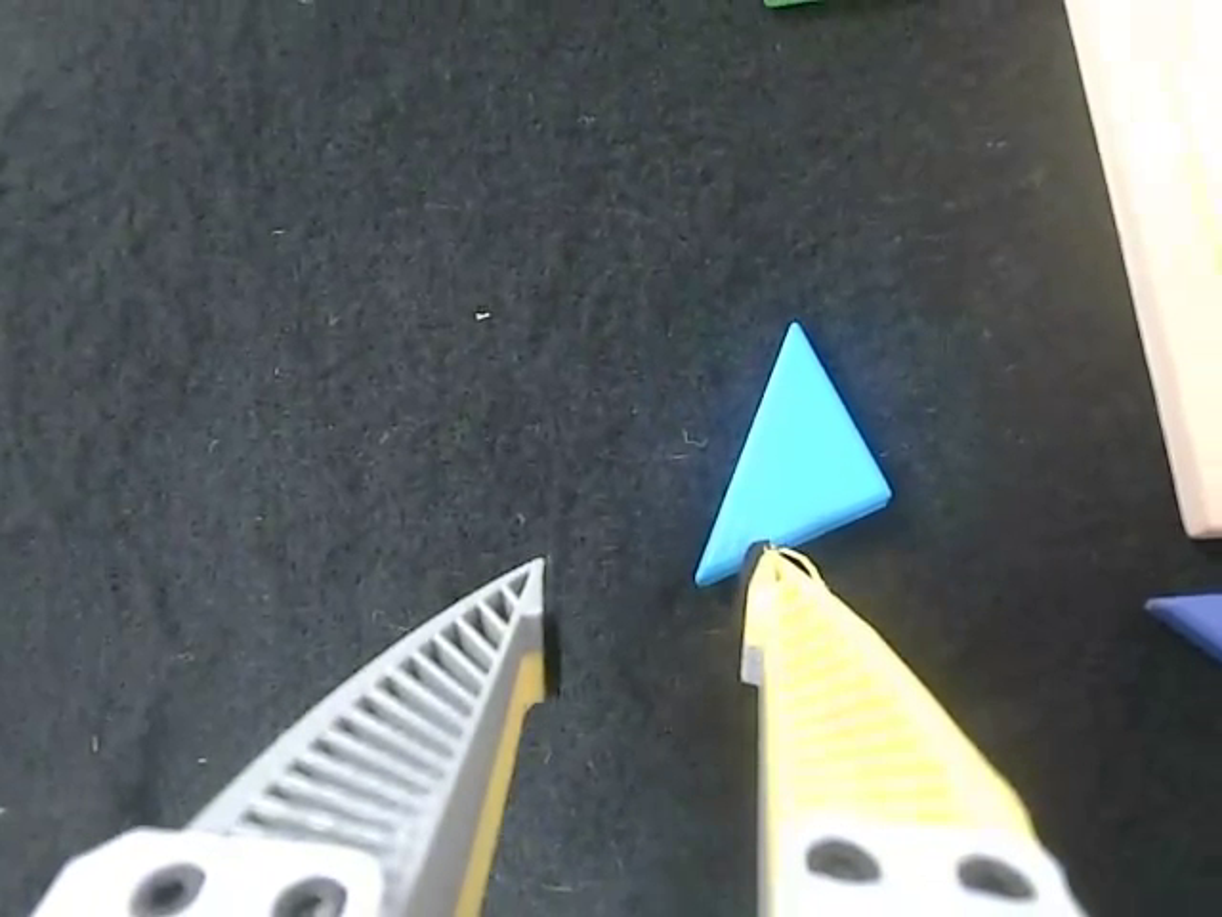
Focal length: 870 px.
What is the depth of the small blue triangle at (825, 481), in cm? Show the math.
True span ~ 2.4 cm
Endpoints: (742, 451), (887, 505)
Span in pixels = sqrt((887 - 742)**2 + (505 - 451)**2) = 155 px
Depth = focal length * true span / span in pixels = 870 * 2.4 / 155 = 13.5 cm
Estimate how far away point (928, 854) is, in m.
0.075
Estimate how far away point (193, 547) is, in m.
0.173
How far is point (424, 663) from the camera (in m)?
0.107
